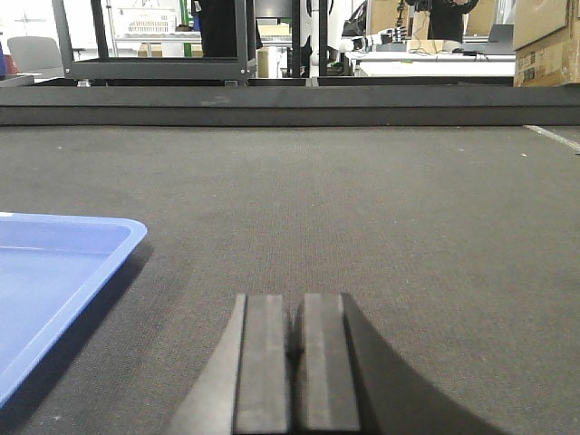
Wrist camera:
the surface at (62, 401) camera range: 28.0 cm.
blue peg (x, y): Not in frame.
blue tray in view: Y.
